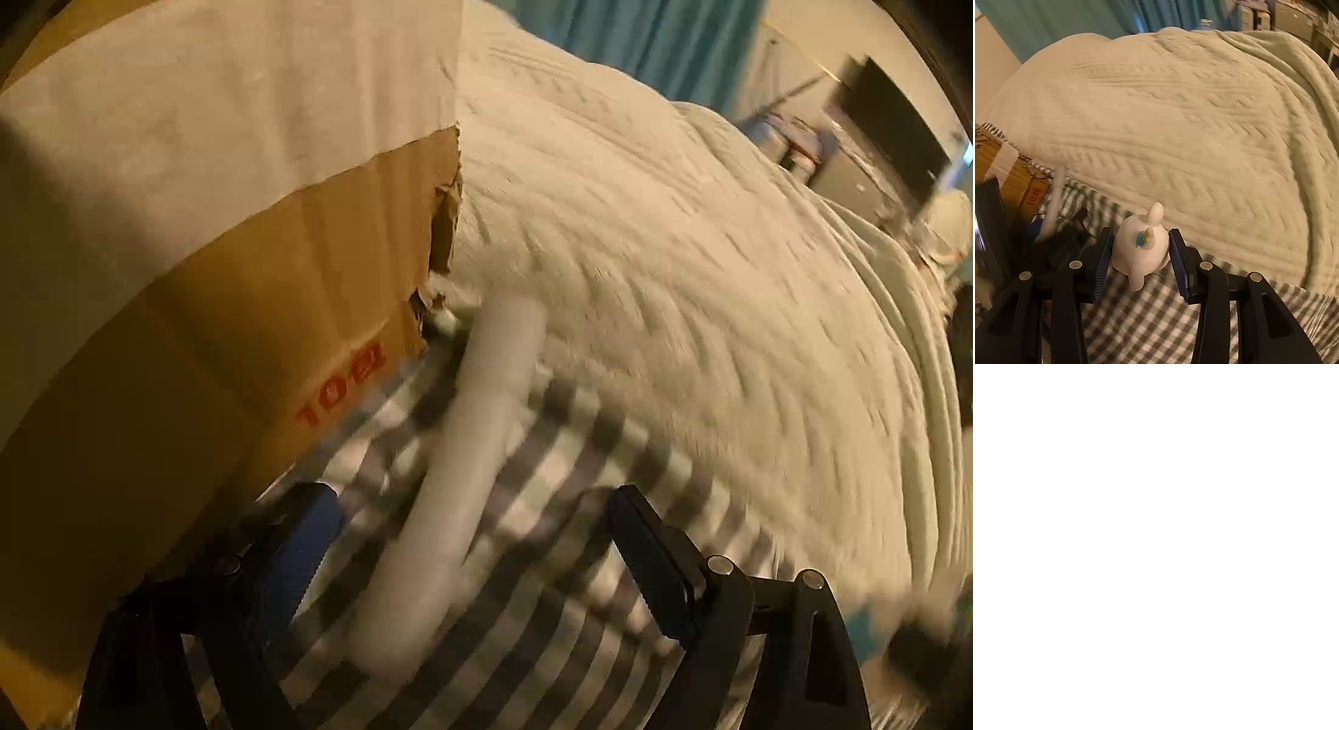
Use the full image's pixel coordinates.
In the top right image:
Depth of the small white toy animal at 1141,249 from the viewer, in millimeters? 95 millimeters
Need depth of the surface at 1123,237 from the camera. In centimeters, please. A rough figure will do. 10 centimeters
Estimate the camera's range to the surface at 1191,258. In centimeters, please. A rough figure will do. 8 centimeters
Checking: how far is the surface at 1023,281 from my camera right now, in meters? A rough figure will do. 0.05 meters
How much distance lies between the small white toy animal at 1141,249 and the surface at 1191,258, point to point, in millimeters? 30 millimeters
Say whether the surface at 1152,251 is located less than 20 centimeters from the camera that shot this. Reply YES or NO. YES
